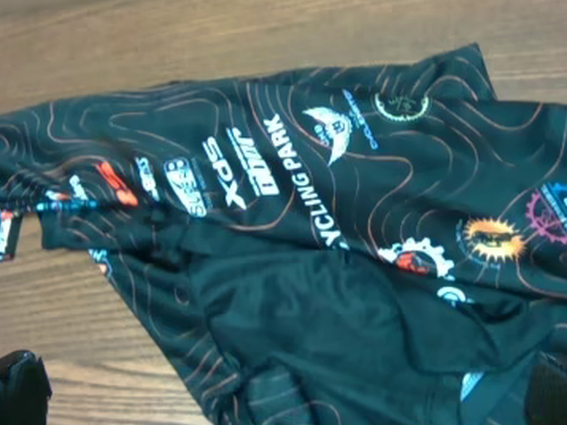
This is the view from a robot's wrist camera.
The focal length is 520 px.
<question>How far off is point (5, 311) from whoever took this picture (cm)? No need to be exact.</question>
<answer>41</answer>
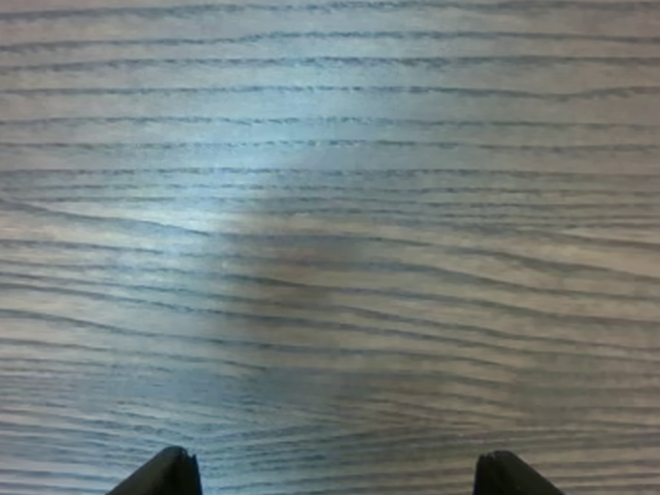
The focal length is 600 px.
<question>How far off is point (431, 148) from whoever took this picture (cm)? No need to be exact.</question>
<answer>20</answer>
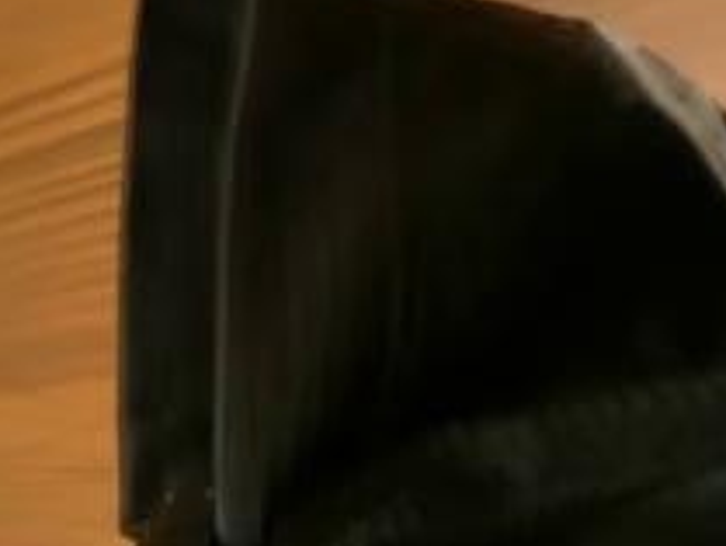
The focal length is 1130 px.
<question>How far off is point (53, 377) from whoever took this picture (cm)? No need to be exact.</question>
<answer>38</answer>
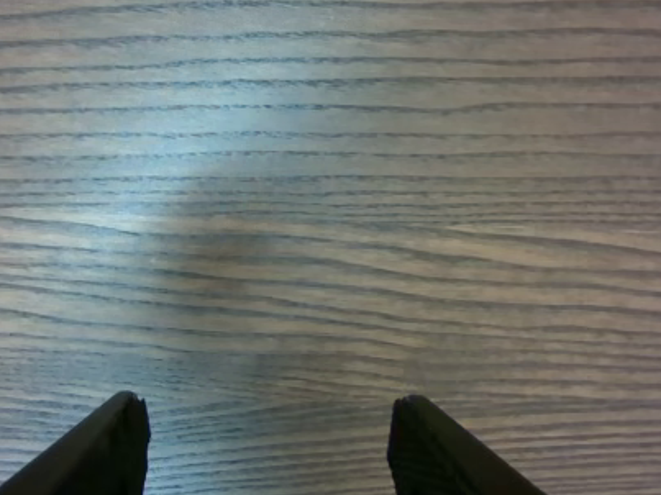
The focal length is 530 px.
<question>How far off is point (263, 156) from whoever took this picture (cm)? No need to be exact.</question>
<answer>20</answer>
